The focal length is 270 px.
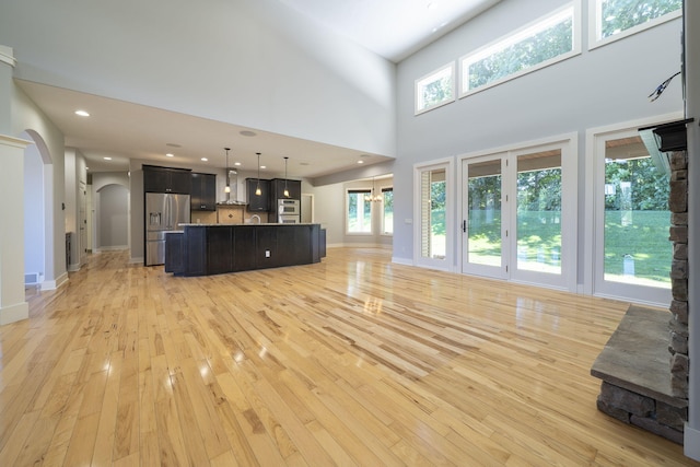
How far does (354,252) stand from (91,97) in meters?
7.64

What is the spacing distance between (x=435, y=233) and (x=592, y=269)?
276cm

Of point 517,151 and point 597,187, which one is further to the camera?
point 517,151

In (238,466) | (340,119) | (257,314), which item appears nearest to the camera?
(238,466)

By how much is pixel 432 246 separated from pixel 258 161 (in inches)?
201

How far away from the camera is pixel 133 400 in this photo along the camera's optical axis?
157 centimetres

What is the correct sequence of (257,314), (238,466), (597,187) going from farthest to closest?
(597,187), (257,314), (238,466)

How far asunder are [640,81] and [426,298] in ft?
12.7

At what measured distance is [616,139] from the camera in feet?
12.2

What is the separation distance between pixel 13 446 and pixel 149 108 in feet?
13.4

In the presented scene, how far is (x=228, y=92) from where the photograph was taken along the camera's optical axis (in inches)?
176

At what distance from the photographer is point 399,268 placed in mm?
6199

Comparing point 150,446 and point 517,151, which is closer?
point 150,446

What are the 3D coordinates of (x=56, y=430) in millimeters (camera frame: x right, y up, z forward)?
(-1449, -971, 1351)

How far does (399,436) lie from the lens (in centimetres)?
131

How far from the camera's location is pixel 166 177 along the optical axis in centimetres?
709

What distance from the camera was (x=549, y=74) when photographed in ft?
14.1

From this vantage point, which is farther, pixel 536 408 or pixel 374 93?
pixel 374 93

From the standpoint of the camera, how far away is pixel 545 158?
443 centimetres

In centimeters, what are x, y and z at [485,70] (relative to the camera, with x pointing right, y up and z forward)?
(257, 310, 521)

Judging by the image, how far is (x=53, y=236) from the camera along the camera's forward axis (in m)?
4.38

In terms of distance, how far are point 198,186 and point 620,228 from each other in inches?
355

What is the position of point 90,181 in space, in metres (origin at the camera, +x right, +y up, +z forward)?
(-9.61, 1.94, 10.12)
